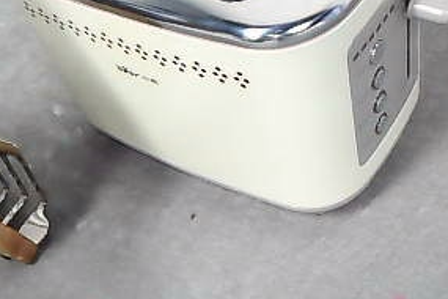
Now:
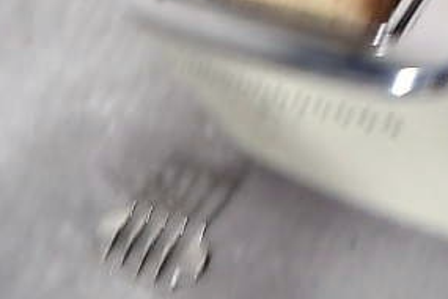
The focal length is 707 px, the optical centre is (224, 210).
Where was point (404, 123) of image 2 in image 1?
[248, 78]
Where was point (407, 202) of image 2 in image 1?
[245, 170]
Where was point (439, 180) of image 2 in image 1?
[275, 141]
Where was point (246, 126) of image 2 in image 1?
[97, 96]
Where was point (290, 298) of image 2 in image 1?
[129, 265]
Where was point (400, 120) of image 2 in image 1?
[244, 75]
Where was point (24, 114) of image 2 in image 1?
out of view
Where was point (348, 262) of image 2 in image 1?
[187, 232]
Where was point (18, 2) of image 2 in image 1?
out of view
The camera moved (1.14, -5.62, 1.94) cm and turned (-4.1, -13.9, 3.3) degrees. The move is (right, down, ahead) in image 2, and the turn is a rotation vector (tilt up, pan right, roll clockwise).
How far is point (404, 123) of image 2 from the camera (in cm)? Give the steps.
Match in image 1: (248, 78)
Lens distortion: small
Without the rotation = (248, 78) rotated by (4.1, 13.9, -3.3) degrees = (417, 12)
Disparity in y = 12 - 123 = -111 px
Pixels from centre = 12 - 210 = -198 px
Depth = (focal length × move down - pixels from centre × move ahead) / disparity = (707 × (-5.62) - (-198) × 1.94) / (-111) = (-3973.34 - (-384.12)) / (-111) = -3589.22 / (-111) = 32.3 cm
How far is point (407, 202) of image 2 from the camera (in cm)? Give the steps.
Match in image 1: (245, 170)
Lens distortion: small
Without the rotation = (245, 170) rotated by (4.1, 13.9, -3.3) degrees = (418, 110)
Disparity in y = 110 - 202 = -92 px
Pixels from centre = 110 - 210 = -100 px
Depth = (focal length × move down - pixels from centre × move ahead) / disparity = (707 × (-5.62) - (-100) × 1.94) / (-92) = (-3973.34 - (-194)) / (-92) = -3779.34 / (-92) = 41.1 cm
